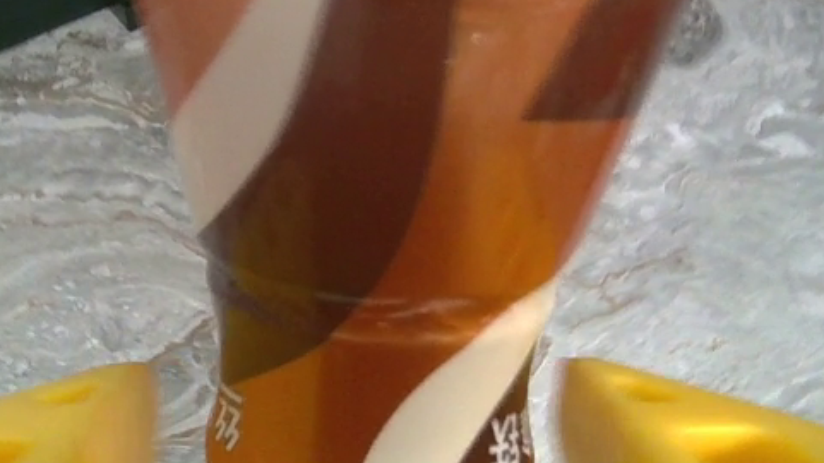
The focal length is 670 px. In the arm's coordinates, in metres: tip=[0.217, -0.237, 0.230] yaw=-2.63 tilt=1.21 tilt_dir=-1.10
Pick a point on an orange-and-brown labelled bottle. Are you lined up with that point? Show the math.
Orange-and-brown labelled bottle: at (388, 163)
Going straight down, the gripper lands at: (353, 399)
Error right in the picture ≈ 0.000 m
Error up in the picture ≈ 0.001 m
Picture right, in the arm's axes = (cos(yaw), sin(yaw)) = (cos(-2.63), sin(-2.63)) = (-0.872, -0.490)
Picture up, in the arm's axes = (-sin(yaw), cos(yaw)) = (0.490, -0.872)
Move = error right · picture right + error up · picture up = 0.000 · (-0.872, -0.490) + 0.001 · (0.490, -0.872) = (0.000, -0.001) m
Goal = tip + move = (0.217, -0.237) + (0.000, -0.001) = (0.217, -0.238) m
Distance to move = √(0.000² + (-0.001)²) = 0.001 m
Lined up (within 0.02 m)? 0.001 < 0.02, so yes
